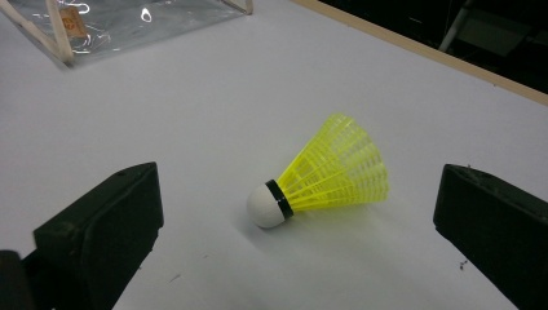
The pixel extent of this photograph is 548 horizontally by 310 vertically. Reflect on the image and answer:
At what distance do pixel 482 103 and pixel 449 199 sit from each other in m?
0.28

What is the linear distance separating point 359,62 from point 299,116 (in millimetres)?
135

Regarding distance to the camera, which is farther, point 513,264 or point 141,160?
point 141,160

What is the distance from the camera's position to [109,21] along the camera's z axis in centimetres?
34.5

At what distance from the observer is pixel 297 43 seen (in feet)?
1.17

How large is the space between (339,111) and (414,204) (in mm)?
109

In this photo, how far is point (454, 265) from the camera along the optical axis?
17.4 cm

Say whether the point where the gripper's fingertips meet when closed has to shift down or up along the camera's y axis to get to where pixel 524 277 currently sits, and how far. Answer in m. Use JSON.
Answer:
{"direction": "down", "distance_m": 0.022}

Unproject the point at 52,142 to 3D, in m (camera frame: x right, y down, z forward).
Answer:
(-0.167, -0.009, 0.211)

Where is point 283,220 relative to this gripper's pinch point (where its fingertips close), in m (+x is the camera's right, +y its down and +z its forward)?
(-0.003, 0.033, 0.056)

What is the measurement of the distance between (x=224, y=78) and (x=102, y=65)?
0.407 feet

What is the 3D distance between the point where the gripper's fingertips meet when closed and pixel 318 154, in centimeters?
5.7

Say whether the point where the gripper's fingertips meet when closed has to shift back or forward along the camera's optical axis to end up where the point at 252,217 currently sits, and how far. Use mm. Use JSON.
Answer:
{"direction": "forward", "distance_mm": 60}

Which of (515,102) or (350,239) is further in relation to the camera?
(515,102)

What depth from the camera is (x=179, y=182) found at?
0.646 ft

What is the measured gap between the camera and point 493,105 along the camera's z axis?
29.7 centimetres

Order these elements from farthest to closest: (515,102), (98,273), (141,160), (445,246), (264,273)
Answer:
(515,102) → (141,160) → (445,246) → (264,273) → (98,273)

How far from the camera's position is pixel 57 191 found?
18.3 cm

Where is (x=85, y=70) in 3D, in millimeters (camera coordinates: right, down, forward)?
(-186, -83, 276)

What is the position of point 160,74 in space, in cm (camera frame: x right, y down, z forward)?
(-11.4, -8.1, 28.4)

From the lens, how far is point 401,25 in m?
1.71

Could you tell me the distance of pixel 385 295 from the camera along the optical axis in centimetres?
15.8

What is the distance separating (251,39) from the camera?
35.1 centimetres

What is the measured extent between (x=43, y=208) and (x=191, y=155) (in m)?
0.10

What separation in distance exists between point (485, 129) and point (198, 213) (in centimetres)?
27.5

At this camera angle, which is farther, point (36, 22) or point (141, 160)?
point (36, 22)

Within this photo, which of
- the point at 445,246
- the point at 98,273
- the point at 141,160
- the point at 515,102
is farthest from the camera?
the point at 515,102
